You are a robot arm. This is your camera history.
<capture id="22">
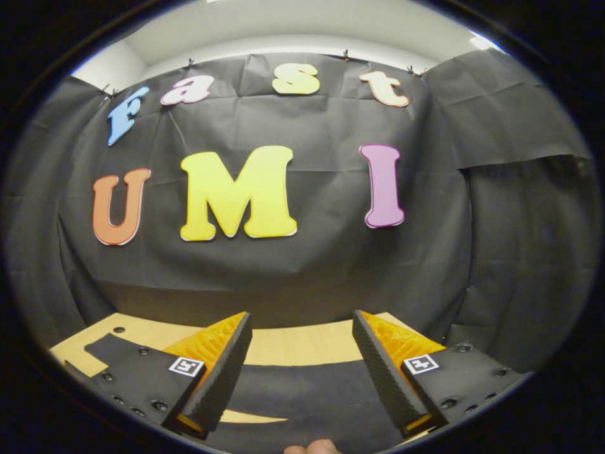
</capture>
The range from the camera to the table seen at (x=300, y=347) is 48.5 cm.
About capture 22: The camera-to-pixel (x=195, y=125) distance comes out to 57.1 cm.
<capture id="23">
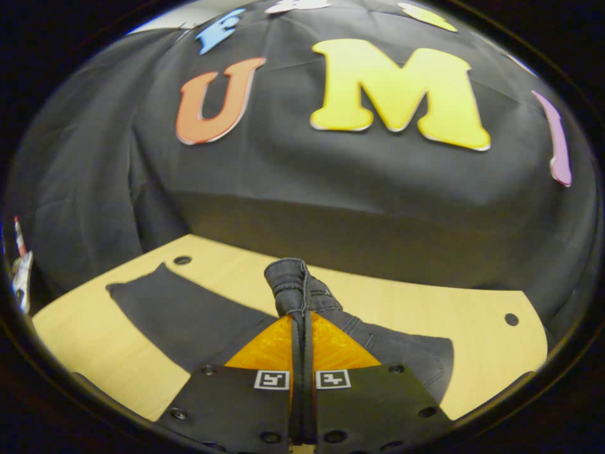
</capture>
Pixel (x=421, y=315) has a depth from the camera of 37.9 cm.
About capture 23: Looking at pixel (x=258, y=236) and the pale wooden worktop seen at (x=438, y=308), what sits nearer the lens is the pale wooden worktop seen at (x=438, y=308).
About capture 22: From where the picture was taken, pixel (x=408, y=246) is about 66.2 cm away.
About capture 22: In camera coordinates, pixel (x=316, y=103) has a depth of 65.6 cm.
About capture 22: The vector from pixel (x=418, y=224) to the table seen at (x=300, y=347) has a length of 61.8 cm.
